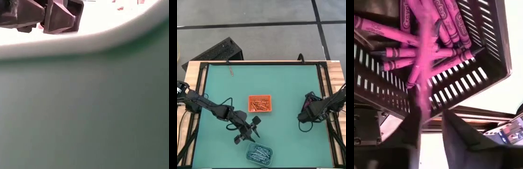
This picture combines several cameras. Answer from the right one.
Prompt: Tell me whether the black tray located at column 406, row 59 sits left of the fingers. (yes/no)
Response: yes

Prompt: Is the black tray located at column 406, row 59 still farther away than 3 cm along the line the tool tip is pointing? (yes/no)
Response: yes

